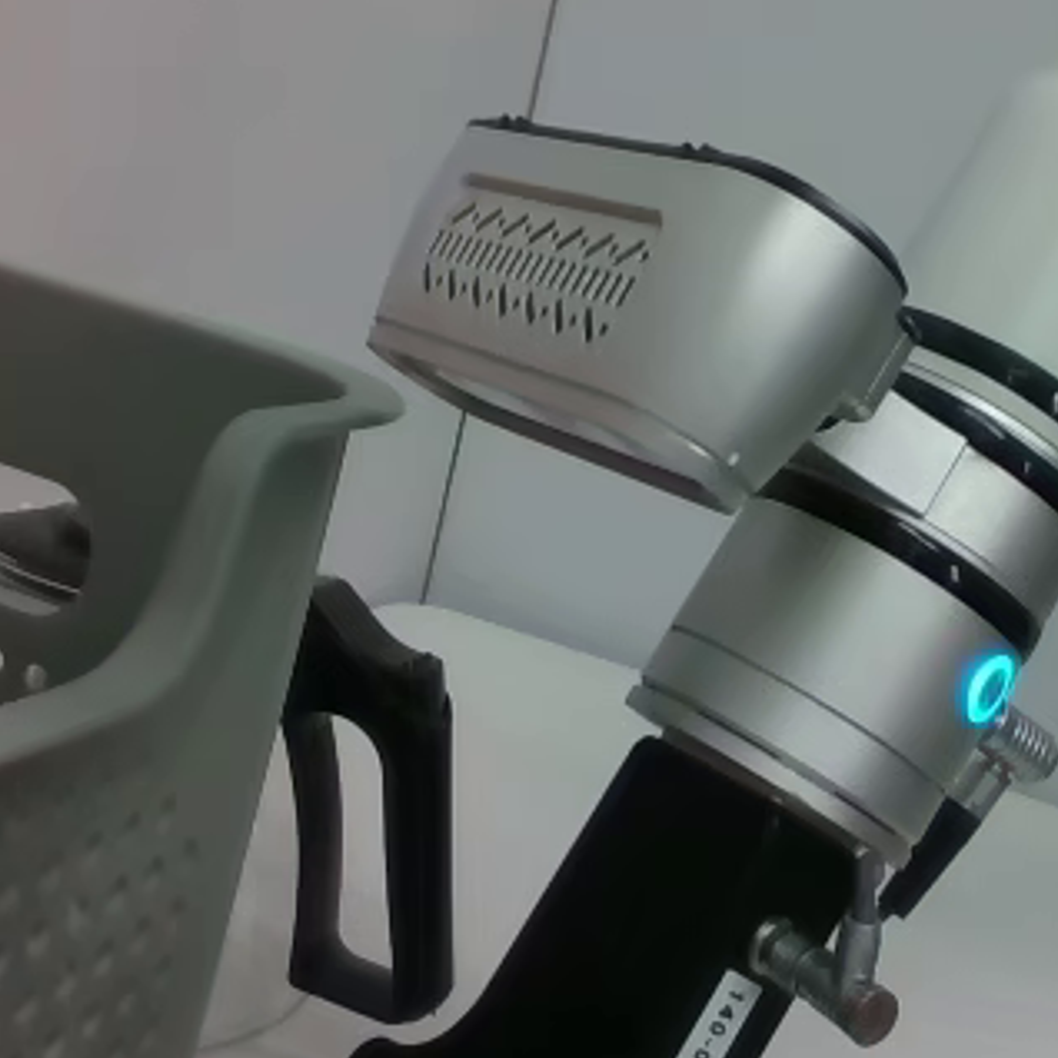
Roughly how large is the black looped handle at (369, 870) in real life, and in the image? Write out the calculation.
Real size ≈ 10.4 cm
Edges: (365, 603), (372, 1015)
Size in the image = √((372 - 365)² + (1015 - 603)²) = 412 px
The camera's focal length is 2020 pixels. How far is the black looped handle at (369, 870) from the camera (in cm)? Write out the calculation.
Distance = focal length · real size / size in the image = 2020 · 10.4 / 412 = 51.0 cm
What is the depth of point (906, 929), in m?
0.716
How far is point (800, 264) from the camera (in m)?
0.310
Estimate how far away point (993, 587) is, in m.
0.350
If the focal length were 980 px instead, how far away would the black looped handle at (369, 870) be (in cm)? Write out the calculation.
Distance = focal length · real size / size in the image = 980 · 10.4 / 412 = 24.7 cm
